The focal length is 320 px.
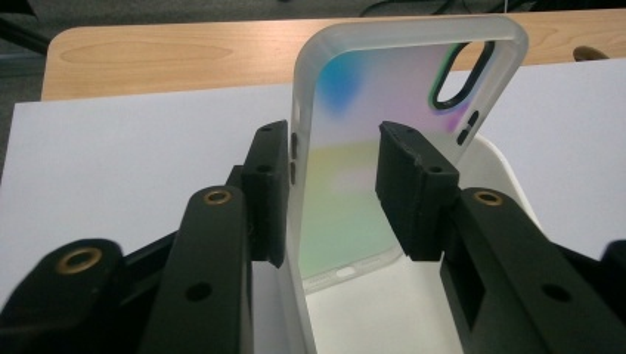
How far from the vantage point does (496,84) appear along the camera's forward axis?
10.9 centimetres

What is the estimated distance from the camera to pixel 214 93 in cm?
24.0

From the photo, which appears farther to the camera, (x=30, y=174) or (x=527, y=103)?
(x=527, y=103)

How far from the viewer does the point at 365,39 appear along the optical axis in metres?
0.079

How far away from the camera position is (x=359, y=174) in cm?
13.3

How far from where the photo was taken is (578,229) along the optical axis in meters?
0.237

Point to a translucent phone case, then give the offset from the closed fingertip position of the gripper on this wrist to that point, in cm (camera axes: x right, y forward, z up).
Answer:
(344,183), offset (0.9, 2.8, -0.7)

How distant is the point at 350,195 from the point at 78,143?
182mm

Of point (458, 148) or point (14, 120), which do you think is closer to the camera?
point (458, 148)

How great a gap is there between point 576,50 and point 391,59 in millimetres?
417

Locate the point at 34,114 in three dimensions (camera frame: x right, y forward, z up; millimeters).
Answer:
(-184, 211, 42)

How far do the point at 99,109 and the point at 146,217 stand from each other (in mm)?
89

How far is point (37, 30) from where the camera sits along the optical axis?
1031 millimetres

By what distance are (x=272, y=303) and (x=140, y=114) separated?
0.513 feet

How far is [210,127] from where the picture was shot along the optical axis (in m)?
0.227

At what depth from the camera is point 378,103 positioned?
0.099 meters

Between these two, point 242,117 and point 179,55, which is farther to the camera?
point 179,55

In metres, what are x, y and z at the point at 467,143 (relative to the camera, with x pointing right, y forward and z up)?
(0.064, 0.132, 0.014)
